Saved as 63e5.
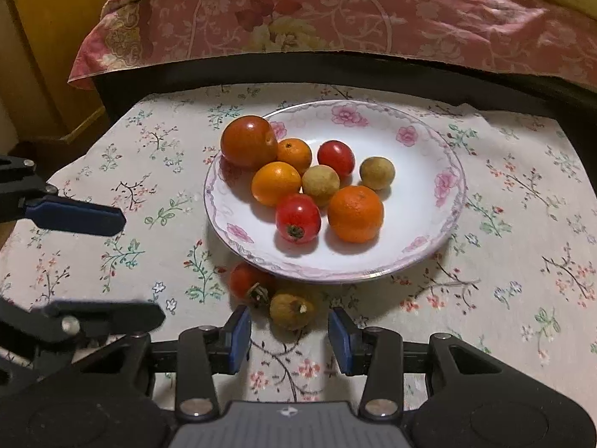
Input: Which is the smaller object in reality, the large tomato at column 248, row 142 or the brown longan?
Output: The brown longan.
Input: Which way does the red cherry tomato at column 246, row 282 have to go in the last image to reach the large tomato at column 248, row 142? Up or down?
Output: Up.
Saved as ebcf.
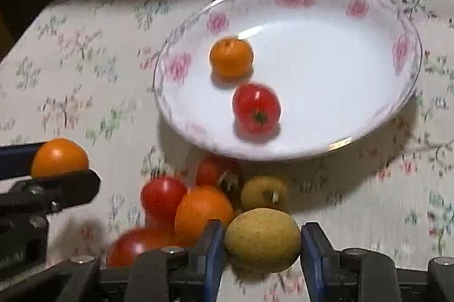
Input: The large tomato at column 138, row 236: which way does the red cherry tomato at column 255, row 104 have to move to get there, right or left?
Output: Left.
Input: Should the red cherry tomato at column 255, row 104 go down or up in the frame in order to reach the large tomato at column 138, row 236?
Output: Down.
